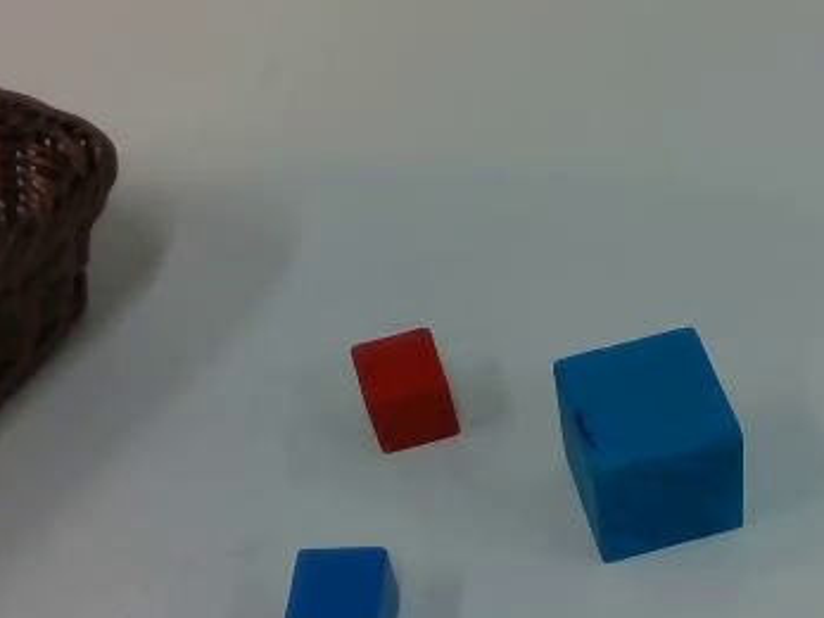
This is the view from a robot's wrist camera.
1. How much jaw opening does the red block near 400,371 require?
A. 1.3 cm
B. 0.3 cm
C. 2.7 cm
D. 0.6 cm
C
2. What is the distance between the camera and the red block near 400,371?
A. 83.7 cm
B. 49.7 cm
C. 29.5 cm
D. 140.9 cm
B
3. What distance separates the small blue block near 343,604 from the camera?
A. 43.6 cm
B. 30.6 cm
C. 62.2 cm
A
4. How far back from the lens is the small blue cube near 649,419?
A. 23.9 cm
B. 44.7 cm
B
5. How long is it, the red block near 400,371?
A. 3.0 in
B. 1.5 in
B
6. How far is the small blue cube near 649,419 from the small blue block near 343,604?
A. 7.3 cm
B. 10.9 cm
B
